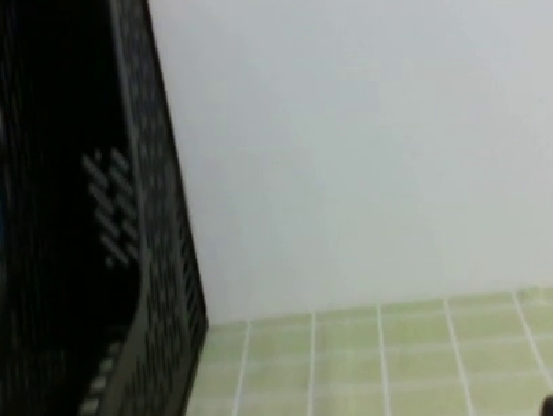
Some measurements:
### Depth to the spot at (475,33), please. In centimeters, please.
52.2 cm.

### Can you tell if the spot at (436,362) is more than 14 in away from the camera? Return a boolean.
True

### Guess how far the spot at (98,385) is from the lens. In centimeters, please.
54.0 cm.

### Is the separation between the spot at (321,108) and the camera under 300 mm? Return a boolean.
False

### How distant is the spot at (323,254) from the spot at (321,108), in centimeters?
10.2 cm.

